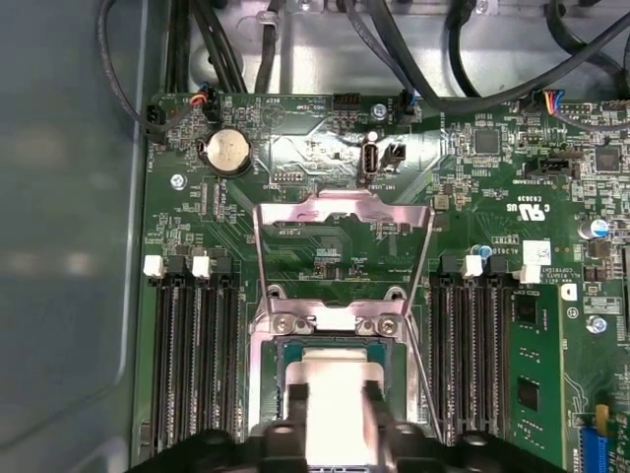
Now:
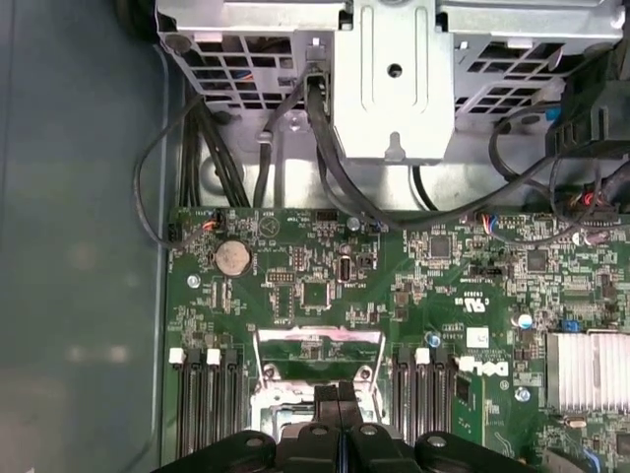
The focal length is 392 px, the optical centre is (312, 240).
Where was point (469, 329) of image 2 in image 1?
[525, 242]
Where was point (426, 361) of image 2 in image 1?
[478, 271]
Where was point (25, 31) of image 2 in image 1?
out of view
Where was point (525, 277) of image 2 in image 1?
[593, 178]
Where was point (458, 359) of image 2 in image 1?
[517, 271]
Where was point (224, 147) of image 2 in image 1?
[220, 26]
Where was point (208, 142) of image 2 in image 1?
[199, 21]
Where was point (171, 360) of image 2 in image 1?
[147, 271]
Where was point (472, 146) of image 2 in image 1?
[518, 31]
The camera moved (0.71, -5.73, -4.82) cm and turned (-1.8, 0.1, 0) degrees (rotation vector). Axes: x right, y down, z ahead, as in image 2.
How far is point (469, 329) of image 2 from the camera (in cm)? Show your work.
In image 1: (525, 242)
Lens distortion: small
With the camera's turn undone = (525, 242) rotated by (1.8, -0.1, 0) degrees = (524, 230)
Shift in y = 230 - 329 = -99 px
Pixels from centre = 230 - 240 = -10 px
Depth = (focal length * move down - pixels from centre * move ahead) / shift = (392 * (-5.73) - (-10) * (-4.82)) / (-99) = (-2246.16 - 48.2) / (-99) = -2294.36 / (-99) = 23.2 cm
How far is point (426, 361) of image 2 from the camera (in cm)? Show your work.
In image 1: (478, 271)
Lens distortion: small
With the camera's turn undone = (478, 271) rotated by (1.8, -0.1, 0) degrees = (477, 259)
Shift in y = 259 - 361 = -102 px
Pixels from centre = 259 - 240 = 19 px
Depth = (focal length * move down - pixels from centre * move ahead) / shift = (392 * (-5.73) - 19 * (-4.82)) / (-102) = (-2246.16 - (-91.58)) / (-102) = -2154.58 / (-102) = 21.1 cm
